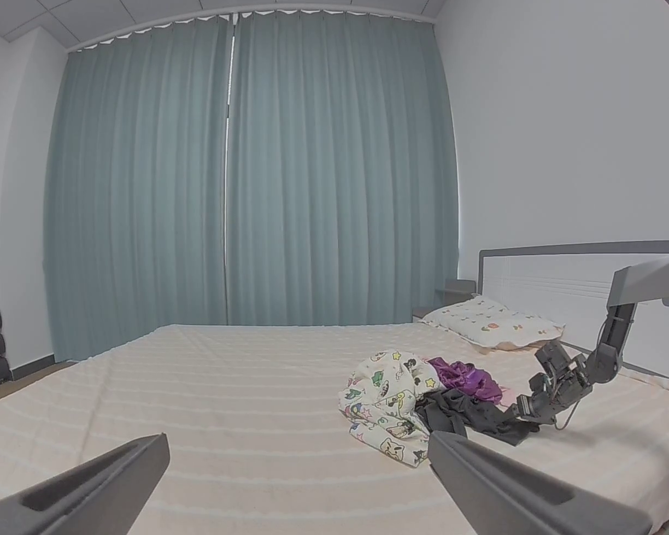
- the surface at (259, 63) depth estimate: 6 feet
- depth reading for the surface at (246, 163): 6 feet
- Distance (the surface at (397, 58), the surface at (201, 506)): 9 feet
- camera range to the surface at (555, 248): 4 feet
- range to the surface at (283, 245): 6 feet
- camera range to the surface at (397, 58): 7 feet
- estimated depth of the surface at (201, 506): 1 foot
